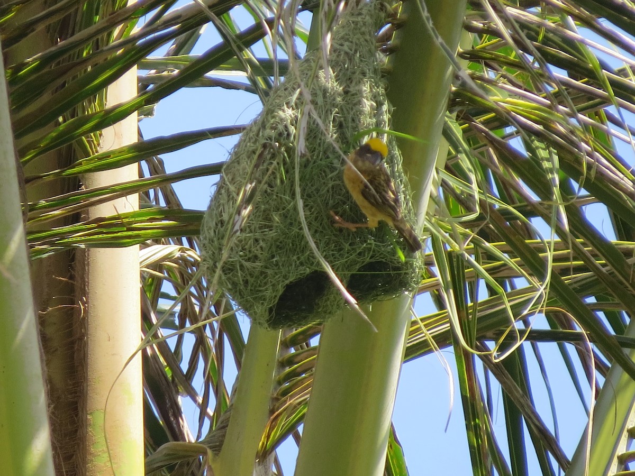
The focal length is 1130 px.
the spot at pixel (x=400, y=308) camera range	1.4 m
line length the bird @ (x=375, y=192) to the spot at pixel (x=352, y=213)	0.1 m
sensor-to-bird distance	1.2 m
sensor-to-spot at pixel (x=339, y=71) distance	1.3 m
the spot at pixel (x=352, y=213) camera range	1.3 m
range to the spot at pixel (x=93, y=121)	1.4 m
